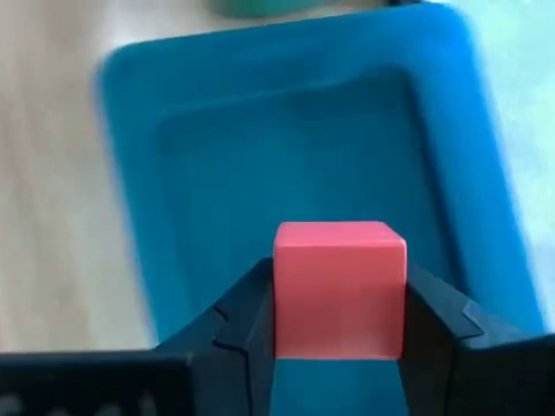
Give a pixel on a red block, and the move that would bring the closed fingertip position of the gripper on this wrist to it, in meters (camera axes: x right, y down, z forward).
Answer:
[338,260], offset (-0.001, -0.007, -0.024)

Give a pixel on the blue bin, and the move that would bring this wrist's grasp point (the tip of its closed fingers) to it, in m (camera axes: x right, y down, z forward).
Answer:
(297, 150), offset (-0.002, -0.056, 0.136)

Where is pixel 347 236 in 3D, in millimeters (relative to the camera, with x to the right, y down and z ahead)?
(17, 7, 91)

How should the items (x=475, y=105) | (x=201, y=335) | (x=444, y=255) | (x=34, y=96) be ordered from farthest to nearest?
(x=444, y=255) > (x=34, y=96) > (x=475, y=105) > (x=201, y=335)

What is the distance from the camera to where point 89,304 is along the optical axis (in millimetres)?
220

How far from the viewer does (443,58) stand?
0.696 feet

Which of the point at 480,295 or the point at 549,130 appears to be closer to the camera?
the point at 480,295

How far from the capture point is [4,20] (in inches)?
8.87

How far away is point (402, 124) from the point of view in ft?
0.842

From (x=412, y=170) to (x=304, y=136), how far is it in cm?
7.9

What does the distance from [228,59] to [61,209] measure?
0.424 feet

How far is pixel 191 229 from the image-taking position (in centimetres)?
23.1

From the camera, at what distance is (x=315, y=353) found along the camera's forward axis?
0.088 meters

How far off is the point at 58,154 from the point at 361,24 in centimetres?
18.7

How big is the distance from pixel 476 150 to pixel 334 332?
0.548 feet

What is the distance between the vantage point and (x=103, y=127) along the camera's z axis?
0.752 feet

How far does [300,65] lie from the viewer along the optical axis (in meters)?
0.221

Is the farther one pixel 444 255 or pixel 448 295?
pixel 444 255

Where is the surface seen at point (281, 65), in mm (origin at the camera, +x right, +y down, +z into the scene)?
(3, -82, 217)
